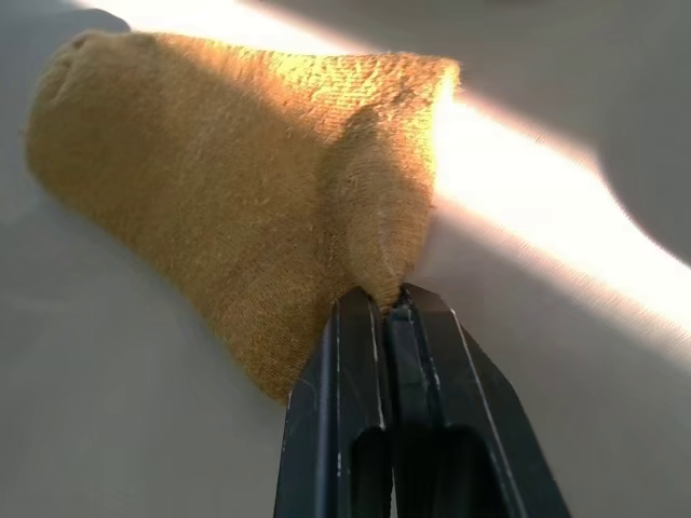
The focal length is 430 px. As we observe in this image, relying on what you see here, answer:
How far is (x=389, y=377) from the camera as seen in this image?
0.217ft

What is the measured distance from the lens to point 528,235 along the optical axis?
0.104 metres

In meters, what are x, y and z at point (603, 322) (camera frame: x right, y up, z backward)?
(0.059, -0.014, -0.095)

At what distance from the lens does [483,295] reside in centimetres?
10.1

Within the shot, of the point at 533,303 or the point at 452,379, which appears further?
the point at 533,303

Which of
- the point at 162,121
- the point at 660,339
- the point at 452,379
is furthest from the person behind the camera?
the point at 162,121

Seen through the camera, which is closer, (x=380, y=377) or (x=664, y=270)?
(x=380, y=377)

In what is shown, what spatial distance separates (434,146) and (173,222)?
0.071m

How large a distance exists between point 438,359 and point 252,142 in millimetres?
77

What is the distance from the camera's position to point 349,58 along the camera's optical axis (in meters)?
0.111

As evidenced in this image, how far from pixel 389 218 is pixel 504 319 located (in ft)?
0.122

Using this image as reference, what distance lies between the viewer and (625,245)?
0.097 metres

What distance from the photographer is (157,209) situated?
0.386 feet

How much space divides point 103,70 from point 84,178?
32 millimetres

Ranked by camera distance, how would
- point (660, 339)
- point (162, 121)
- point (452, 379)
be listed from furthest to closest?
point (162, 121), point (660, 339), point (452, 379)

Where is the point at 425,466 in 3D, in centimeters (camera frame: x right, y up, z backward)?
(1.2, -2.9, -6.0)

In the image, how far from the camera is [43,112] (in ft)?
0.406

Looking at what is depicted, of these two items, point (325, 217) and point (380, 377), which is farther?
point (325, 217)

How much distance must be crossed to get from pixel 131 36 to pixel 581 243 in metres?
0.141

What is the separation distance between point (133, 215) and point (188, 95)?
0.038 metres

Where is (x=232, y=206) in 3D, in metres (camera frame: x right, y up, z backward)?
(-0.028, 0.014, -0.109)

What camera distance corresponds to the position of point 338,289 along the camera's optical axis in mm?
94

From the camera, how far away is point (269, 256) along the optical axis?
0.334 ft
